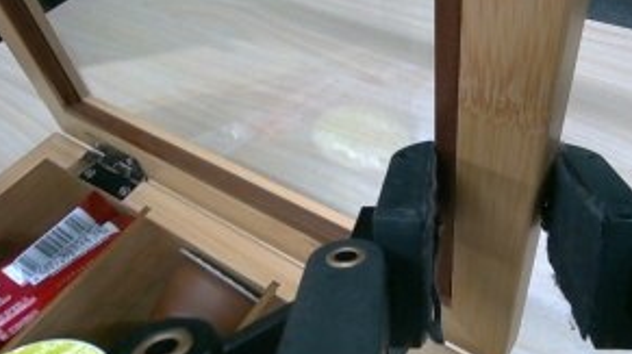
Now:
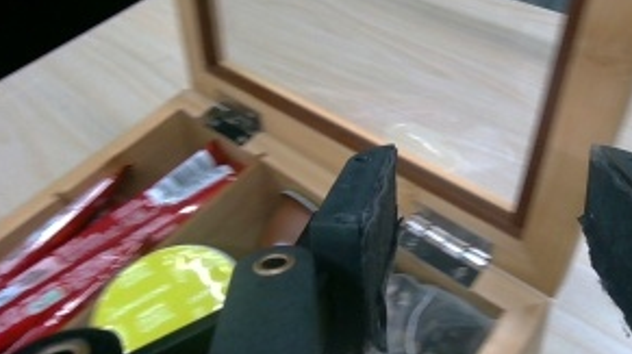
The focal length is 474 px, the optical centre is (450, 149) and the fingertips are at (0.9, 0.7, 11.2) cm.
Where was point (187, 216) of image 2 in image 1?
[54, 296]
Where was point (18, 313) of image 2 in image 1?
out of view
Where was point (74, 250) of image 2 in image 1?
out of view
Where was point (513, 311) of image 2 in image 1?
out of view
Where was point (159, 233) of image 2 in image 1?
[15, 325]
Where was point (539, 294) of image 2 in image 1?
out of view
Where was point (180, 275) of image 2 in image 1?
out of view
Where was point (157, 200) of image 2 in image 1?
[17, 280]
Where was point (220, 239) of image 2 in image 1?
[97, 323]
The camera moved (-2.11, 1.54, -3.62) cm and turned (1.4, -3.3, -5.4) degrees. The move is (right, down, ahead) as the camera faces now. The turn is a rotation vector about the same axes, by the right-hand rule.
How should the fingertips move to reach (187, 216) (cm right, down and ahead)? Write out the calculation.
Same point in image 1: (54, 296)
Lens distortion: small
Corrected for the turn = (54, 296) rotated by (-1.4, 3.3, 5.4) degrees = (84, 266)
Shift in x = 84 - 187 = -103 px
Pixels from centre = 84 - 450 = -366 px
Depth = (focal length * move right - pixels from centre * move ahead) / shift = (474 * (-2.11) - (-366) * (-3.62)) / (-103) = (-1000.14 - 1324.92) / (-103) = -2325.06 / (-103) = 22.6 cm
Right of the camera = (x - centre x) * depth / focal length = (187 - 450) * 22.6 / 474 = -12.5 cm
Down from the camera = (y - centre y) * depth / focal length = (216 - 149) * 22.6 / 474 = 3.2 cm
From the fingertips = (right, down, depth) - fingertips = (-12.5, 3.2, 22.6) - (0.9, 0.7, 11.2) = (-13.4, 2.5, 11.4) cm
Would the fingertips close on that exact spot? no
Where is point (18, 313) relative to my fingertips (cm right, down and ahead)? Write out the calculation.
Same point in image 1: out of view, so can't triangulate
Estimated depth ~ 18.1 cm
Right of the camera ~ -16.7 cm
Down from the camera ~ 6.3 cm
From the fingertips = (right, down, depth) - fingertips = (-16.7, 6.3, 18.1) - (0.9, 0.7, 11.2) = (-17.6, 5.6, 6.9) cm
Would the fingertips close on that exact spot? no
